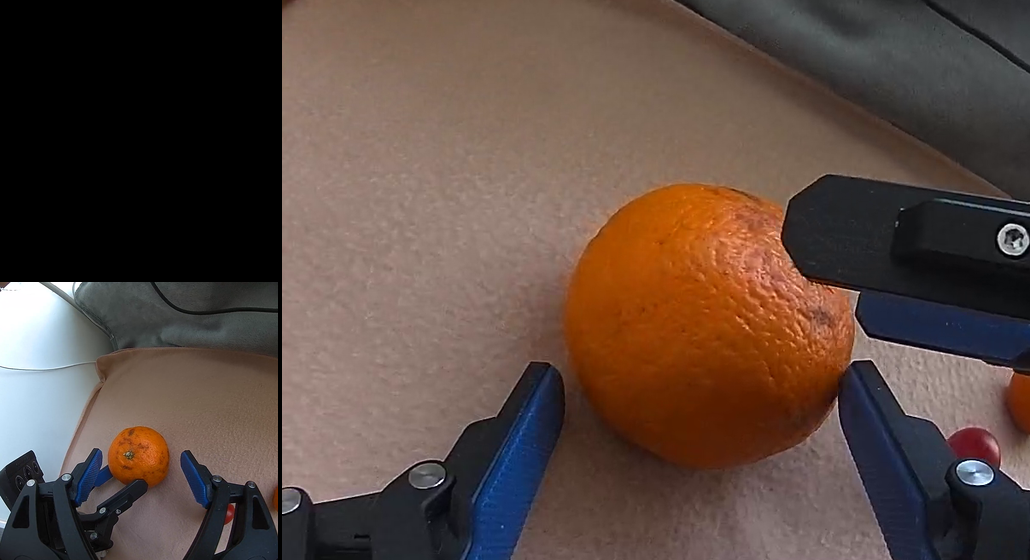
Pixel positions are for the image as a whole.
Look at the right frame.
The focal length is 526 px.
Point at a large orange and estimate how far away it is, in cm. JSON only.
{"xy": [706, 324], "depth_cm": 9.8}
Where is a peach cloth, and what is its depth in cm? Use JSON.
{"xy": [331, 222], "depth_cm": 11.2}
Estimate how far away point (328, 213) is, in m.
0.113
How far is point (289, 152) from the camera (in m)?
0.114
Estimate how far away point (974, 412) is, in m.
0.193
